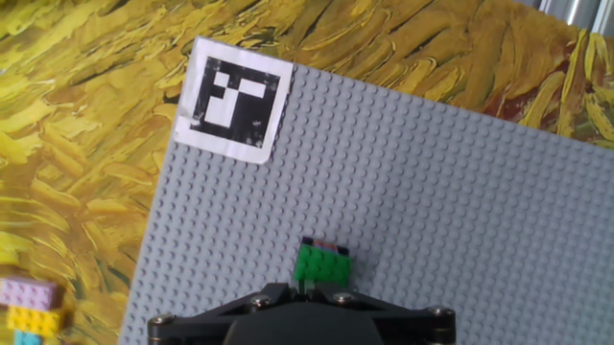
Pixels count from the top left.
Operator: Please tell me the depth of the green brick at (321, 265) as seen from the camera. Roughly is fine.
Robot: Around 27 cm.
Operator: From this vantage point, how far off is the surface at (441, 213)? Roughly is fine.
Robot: Around 29 cm.
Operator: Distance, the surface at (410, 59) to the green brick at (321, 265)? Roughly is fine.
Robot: Around 15 cm.
